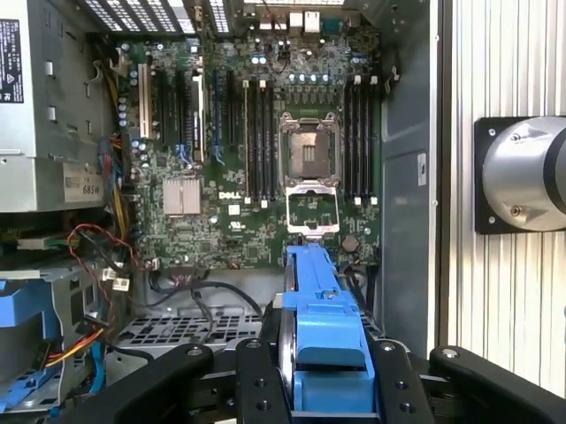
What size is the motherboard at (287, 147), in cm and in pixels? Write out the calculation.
Actual size ≈ 30.7 cm
Edge pixels: (130, 151), (378, 145)
Size in pixels = √((378 − 130)² + (151 − 145)²) = 248 px
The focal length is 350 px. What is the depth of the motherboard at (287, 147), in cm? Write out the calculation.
Distance = focal length × actual size / size in pixels = 350 × 30.7 / 248 = 43.3 cm
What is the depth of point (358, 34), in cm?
43.6
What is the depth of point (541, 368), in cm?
50.4
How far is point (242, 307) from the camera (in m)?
0.460
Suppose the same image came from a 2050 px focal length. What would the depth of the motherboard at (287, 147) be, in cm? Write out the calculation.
Distance = focal length × actual size / size in pixels = 2050 × 30.7 / 248 = 253.8 cm
